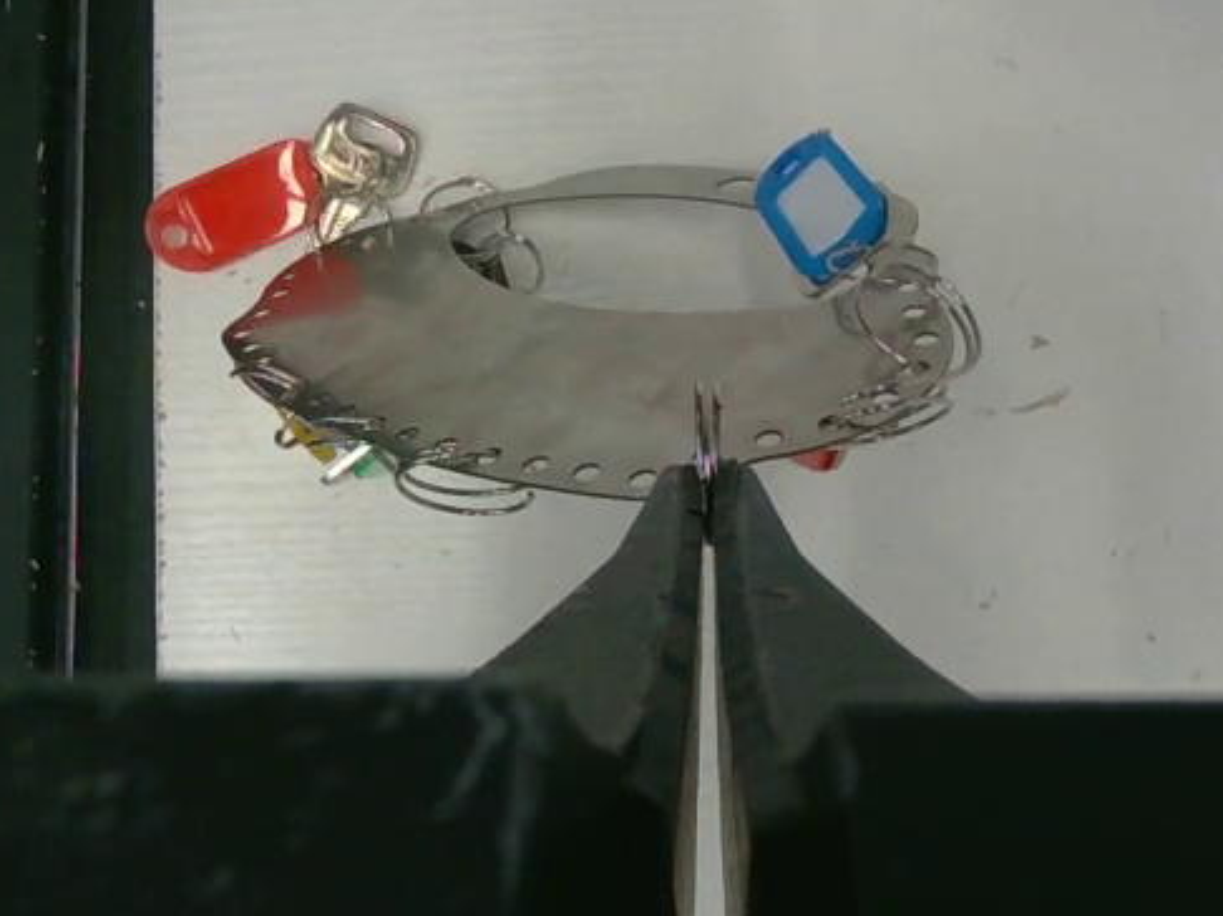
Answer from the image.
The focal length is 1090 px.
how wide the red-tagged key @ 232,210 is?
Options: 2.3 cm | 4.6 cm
2.3 cm
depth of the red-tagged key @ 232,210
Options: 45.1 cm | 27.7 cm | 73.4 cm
27.7 cm
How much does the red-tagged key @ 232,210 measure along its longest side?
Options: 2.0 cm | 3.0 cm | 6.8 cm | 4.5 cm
4.5 cm
